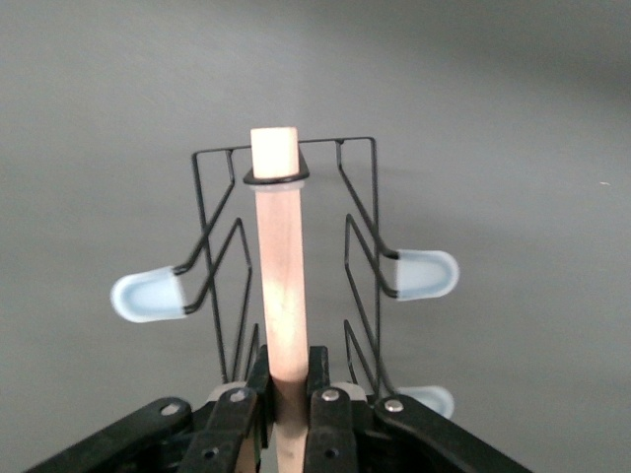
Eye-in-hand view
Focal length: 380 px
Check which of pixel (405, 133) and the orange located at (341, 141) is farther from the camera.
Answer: not in view
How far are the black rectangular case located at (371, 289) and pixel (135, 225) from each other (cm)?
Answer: not visible
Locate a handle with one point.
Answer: (280, 256)
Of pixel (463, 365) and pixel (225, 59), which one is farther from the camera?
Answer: pixel (463, 365)
